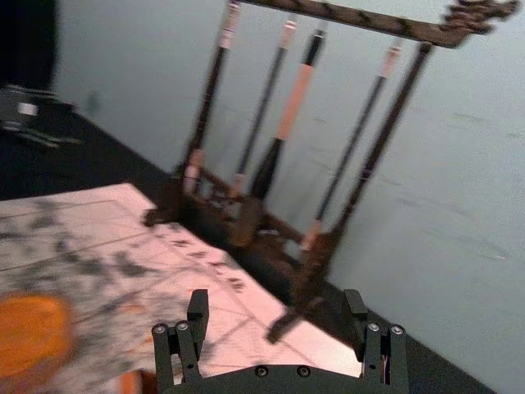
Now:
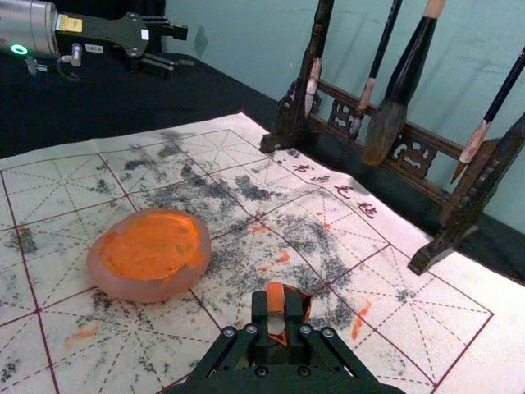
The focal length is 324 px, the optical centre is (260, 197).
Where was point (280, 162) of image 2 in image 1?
[161, 237]
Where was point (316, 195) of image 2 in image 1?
[191, 271]
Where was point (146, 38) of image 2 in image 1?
[28, 112]
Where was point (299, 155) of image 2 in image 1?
[181, 230]
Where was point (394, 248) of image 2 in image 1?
[255, 320]
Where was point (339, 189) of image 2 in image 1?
[213, 264]
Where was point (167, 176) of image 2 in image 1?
[36, 252]
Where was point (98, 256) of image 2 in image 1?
out of view
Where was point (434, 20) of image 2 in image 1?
[282, 141]
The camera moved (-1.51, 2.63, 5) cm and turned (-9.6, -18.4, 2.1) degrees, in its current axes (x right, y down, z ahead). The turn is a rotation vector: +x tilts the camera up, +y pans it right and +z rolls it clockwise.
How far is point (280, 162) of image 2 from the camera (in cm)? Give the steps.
Match in image 1: (161, 237)
Lens distortion: small
Without the rotation = (161, 237) rotated by (9.6, 18.4, -2.1) degrees = (269, 183)
Parallax in y = 183 - 162 = 21 px
Pixels from centre = 183 - 197 = -14 px
Depth = (focal length × move down - pixels from centre × move ahead) / parallax = (324 × 2.63 - (-14) × 5) / 21 = (852.12 - (-70)) / 21 = 922.12 / 21 = 43.9 cm
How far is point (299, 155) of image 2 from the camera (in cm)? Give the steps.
Match in image 1: (181, 230)
Lens distortion: small
Without the rotation = (181, 230) rotated by (9.6, 18.4, -2.1) degrees = (287, 176)
Parallax in y = 176 - 155 = 21 px
Pixels from centre = 176 - 197 = -21 px
Depth = (focal length × move down - pixels from centre × move ahead) / parallax = (324 × 2.63 - (-21) × 5) / 21 = (852.12 - (-105)) / 21 = 957.12 / 21 = 45.6 cm
